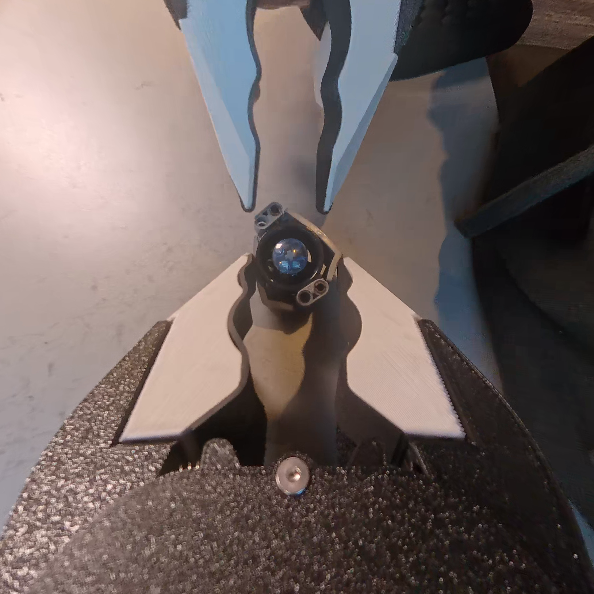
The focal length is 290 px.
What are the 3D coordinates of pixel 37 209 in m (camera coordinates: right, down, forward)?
(-0.143, -0.049, 0.163)

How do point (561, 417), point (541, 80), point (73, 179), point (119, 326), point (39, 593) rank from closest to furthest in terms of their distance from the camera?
point (39, 593) → point (561, 417) → point (119, 326) → point (73, 179) → point (541, 80)

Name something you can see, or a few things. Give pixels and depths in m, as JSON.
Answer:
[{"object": "pale tabletop", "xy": [65, 166], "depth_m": 0.172}]

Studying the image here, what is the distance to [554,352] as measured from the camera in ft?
0.421

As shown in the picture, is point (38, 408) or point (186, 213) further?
point (186, 213)

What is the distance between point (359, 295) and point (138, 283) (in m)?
0.118

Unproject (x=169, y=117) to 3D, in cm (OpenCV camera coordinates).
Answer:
(-8.2, -11.6, 18.9)

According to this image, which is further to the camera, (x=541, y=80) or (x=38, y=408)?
(x=541, y=80)

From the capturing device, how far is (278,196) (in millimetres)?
179

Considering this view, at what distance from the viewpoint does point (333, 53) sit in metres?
0.111

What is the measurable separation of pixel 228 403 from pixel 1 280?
160 millimetres

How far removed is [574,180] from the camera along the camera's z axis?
11.4 centimetres

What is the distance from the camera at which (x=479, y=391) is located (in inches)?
2.84

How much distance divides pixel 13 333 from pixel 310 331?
0.144m

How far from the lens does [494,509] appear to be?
0.170 ft

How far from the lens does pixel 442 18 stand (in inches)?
8.14

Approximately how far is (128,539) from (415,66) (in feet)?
0.939

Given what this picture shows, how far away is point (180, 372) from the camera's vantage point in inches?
3.04
